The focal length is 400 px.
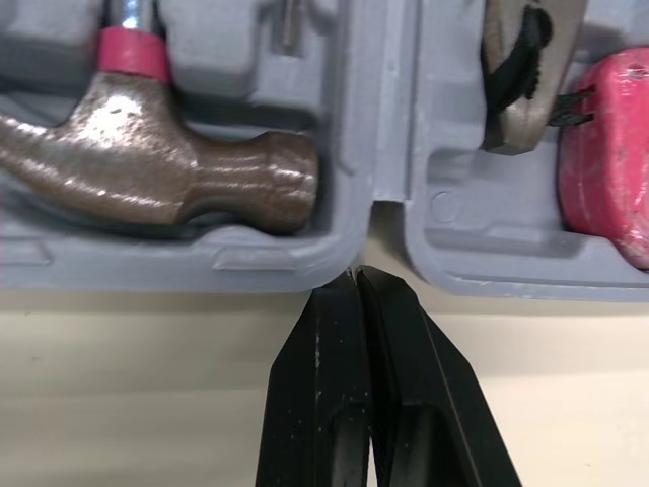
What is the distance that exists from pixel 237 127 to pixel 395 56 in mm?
37

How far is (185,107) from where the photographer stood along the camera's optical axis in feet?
0.271

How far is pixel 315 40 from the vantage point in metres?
0.081

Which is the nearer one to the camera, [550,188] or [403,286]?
[403,286]

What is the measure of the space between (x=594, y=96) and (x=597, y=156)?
0.016 m

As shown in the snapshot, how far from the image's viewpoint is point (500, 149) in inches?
3.79

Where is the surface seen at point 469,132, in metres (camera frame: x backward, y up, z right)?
(-0.090, 0.026, 0.033)

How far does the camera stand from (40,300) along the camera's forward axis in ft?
0.256

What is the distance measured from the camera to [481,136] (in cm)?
9.0

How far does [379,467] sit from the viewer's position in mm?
66

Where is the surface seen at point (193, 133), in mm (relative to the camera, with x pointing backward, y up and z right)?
(-75, 21, -25)

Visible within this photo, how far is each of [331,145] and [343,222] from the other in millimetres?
16

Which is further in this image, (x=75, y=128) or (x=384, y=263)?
(x=384, y=263)

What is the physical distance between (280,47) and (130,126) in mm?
33

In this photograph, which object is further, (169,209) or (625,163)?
(625,163)

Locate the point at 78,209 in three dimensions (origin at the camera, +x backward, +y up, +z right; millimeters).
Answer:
(-70, 7, -44)

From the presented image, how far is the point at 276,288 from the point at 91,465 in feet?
0.183

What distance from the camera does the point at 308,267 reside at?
0.078m

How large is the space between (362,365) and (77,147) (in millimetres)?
62

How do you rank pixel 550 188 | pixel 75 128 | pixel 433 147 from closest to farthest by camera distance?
pixel 75 128
pixel 433 147
pixel 550 188

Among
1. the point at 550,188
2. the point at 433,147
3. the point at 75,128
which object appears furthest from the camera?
the point at 550,188

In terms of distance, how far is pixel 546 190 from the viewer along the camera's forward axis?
11.1 centimetres

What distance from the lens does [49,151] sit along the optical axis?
0.069m
